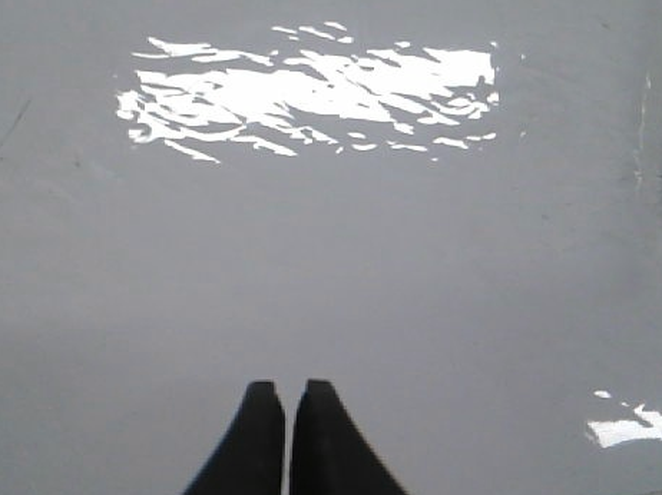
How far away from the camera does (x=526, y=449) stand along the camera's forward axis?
208mm

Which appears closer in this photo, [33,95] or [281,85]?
[33,95]

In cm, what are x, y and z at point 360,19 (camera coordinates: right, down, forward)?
(0.9, -7.2, 22.1)

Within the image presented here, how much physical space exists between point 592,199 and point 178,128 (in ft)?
0.436

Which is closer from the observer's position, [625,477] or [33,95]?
[33,95]

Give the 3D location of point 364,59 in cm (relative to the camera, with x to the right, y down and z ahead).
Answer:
(1.0, -5.9, 21.9)

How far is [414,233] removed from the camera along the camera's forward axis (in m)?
0.210

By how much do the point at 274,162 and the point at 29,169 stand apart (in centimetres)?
6.6

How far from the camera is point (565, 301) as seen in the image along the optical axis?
222 millimetres

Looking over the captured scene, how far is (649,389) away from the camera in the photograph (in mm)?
229

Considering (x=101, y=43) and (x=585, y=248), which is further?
(x=585, y=248)

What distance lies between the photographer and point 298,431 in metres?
0.099

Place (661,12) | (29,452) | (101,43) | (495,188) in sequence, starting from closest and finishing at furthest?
(29,452) < (101,43) < (495,188) < (661,12)

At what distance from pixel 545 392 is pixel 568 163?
7.3cm

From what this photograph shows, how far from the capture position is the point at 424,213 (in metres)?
0.212

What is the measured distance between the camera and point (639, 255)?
236mm

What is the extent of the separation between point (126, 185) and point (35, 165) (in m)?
0.024

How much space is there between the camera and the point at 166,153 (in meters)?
0.193

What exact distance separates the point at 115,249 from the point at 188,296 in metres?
0.023

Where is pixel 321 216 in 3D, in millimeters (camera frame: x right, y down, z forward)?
(-3, -9, 202)

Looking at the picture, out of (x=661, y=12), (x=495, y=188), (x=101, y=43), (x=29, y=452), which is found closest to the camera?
(x=29, y=452)

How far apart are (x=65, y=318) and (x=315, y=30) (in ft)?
0.368

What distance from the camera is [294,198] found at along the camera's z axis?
0.201 metres
